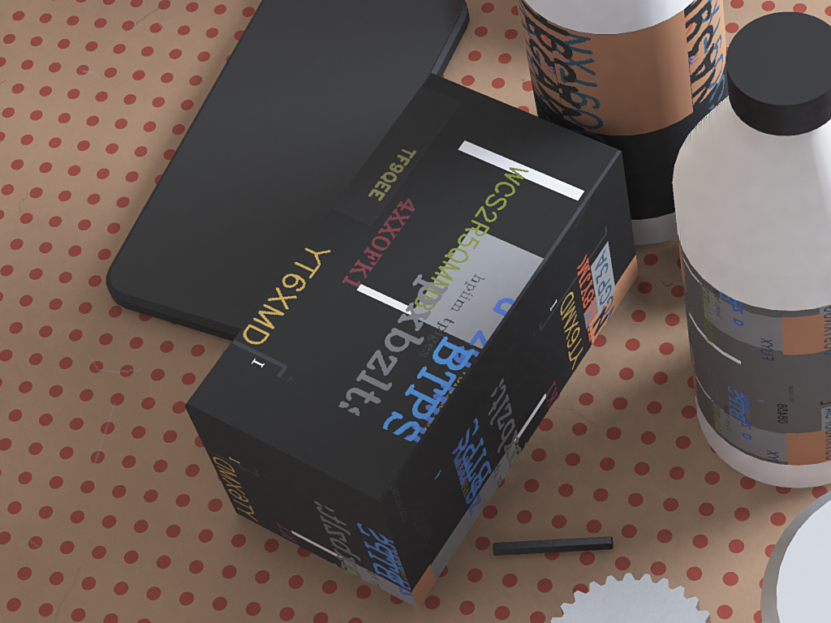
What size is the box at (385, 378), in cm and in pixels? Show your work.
Physical size ≈ 15.5 cm
Opposite edges: (281, 536), (554, 123)
Size in the image = sqrt((554 - 281)^2 + (536 - 123)^2) = 495 px
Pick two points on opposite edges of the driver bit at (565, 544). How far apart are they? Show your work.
Physical size ≈ 3.7 cm
Opposite edges: (493, 549), (612, 542)
Size in the image = sqrt((612 - 493)^2 + (549 - 542)^2) = 119 px
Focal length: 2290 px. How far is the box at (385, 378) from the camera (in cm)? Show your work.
Depth = focal length * physical size / size in the image = 2290 * 15.5 / 495 = 71.7 cm
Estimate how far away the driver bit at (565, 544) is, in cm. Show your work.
Depth = focal length * physical size / size in the image = 2290 * 3.7 / 119 = 71.2 cm
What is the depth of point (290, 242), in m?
0.777
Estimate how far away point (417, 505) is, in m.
0.672
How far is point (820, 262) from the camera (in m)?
0.605
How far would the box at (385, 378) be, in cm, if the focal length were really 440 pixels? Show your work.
Depth = focal length * physical size / size in the image = 440 * 15.5 / 495 = 13.8 cm
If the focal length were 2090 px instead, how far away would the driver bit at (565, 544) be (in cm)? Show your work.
Depth = focal length * physical size / size in the image = 2090 * 3.7 / 119 = 65.0 cm
